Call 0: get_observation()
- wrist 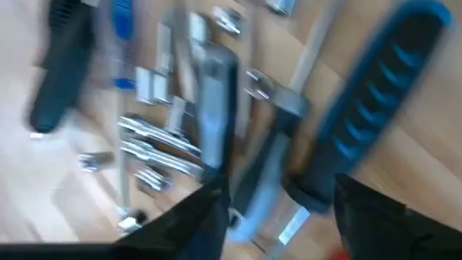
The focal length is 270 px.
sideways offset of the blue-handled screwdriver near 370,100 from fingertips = right 5 cm
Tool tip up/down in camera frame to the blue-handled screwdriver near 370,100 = up
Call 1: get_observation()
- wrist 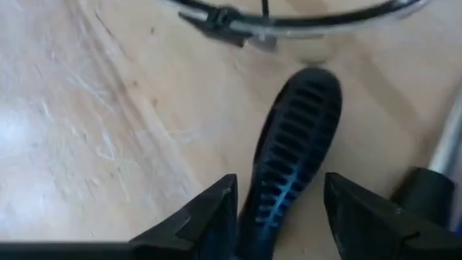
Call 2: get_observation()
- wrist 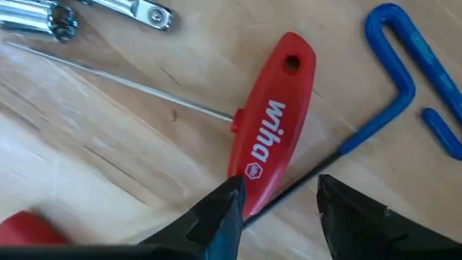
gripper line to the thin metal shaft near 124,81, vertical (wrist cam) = up 4 cm
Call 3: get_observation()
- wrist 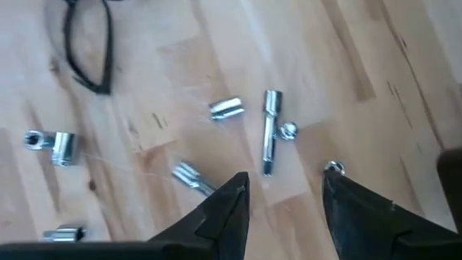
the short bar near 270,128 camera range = 22 cm
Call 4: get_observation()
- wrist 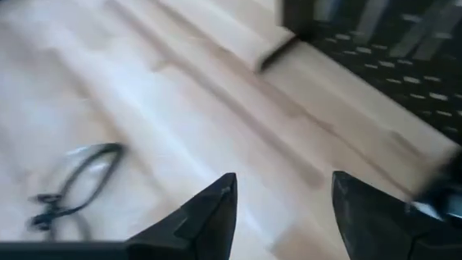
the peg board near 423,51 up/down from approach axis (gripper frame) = up 5 cm
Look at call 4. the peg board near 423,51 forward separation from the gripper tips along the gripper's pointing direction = 12 cm
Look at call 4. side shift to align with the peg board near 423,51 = right 12 cm
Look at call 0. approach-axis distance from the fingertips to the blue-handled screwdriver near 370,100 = 4 cm
